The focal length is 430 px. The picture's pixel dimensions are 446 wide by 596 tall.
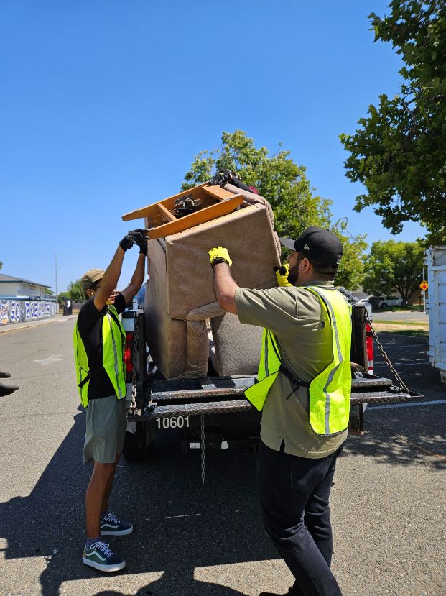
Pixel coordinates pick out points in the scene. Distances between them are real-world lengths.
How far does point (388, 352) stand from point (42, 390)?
9613mm

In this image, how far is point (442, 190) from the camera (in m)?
9.04

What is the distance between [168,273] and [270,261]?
79 cm

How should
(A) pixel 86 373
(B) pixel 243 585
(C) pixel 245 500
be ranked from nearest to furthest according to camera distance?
(B) pixel 243 585 → (A) pixel 86 373 → (C) pixel 245 500

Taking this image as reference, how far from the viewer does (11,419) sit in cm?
639

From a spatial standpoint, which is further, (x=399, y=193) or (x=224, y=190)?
(x=399, y=193)

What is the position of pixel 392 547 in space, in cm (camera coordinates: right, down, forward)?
(114, 168, 292)

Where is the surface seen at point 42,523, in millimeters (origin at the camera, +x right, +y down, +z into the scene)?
(-1382, 1722, 3318)

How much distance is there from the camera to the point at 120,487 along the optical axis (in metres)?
3.95

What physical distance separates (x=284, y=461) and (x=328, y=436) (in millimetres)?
237

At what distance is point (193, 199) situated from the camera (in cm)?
367

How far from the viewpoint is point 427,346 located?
8602 millimetres

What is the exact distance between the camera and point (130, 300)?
376 centimetres

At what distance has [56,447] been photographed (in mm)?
5086

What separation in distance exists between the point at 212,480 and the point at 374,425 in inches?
108

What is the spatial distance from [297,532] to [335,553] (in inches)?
43.9

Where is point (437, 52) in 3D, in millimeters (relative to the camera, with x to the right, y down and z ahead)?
(3702, -4249, 7516)

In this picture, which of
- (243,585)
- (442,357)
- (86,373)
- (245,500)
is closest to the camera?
(243,585)

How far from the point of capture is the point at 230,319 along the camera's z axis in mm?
3500

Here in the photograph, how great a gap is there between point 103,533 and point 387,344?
1371cm

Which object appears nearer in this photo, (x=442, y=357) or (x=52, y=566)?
(x=52, y=566)

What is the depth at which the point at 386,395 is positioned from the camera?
3135 mm

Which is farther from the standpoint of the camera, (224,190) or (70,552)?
(224,190)
